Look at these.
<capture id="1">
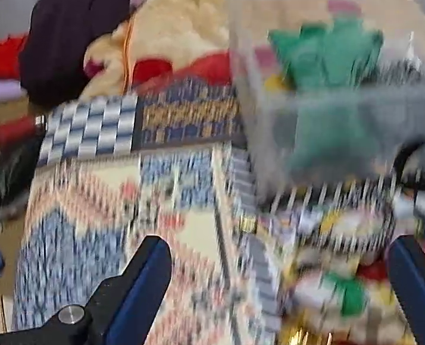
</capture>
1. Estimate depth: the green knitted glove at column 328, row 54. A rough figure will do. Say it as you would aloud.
Twenty-two centimetres.
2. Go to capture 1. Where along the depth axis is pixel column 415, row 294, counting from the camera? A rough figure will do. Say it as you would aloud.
Eight centimetres.
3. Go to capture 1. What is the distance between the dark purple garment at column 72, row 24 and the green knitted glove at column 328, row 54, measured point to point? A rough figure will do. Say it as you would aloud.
Sixty-eight centimetres.
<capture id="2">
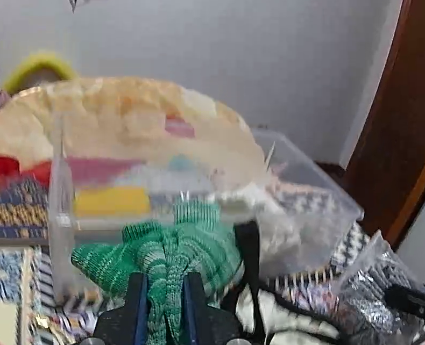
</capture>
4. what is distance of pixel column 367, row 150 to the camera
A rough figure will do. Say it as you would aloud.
Two hundred twenty-seven centimetres.
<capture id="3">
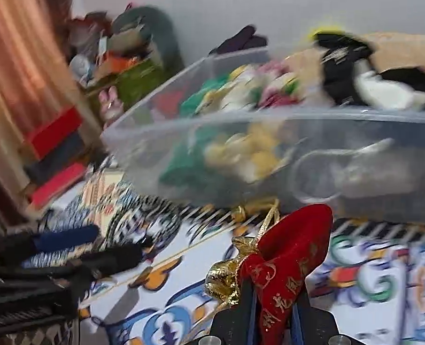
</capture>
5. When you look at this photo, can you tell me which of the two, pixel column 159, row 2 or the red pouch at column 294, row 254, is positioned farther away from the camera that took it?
Pixel column 159, row 2.
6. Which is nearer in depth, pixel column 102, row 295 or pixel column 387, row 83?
Pixel column 387, row 83.
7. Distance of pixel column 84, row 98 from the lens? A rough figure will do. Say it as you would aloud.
One hundred seventy-one centimetres.
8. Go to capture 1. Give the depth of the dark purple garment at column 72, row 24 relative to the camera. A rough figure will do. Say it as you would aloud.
Seventy-two centimetres.
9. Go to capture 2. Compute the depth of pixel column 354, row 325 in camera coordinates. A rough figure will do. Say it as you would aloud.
Twenty-three centimetres.
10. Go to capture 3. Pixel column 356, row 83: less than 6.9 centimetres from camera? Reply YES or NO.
NO.
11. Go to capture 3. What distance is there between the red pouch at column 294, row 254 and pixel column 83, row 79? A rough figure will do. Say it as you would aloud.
One hundred ninety-six centimetres.
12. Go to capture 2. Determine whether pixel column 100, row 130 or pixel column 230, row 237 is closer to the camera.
Pixel column 230, row 237.
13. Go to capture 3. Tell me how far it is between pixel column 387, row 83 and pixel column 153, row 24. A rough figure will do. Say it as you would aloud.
One hundred seventy-eight centimetres.
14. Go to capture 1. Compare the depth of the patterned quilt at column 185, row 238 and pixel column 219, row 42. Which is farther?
Pixel column 219, row 42.
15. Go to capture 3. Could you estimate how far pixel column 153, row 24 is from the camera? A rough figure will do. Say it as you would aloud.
One hundred sixty-one centimetres.
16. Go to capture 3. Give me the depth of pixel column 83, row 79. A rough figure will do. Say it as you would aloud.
One hundred seventy-two centimetres.
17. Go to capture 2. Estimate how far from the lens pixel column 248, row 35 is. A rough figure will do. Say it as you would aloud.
One hundred seventy-one centimetres.
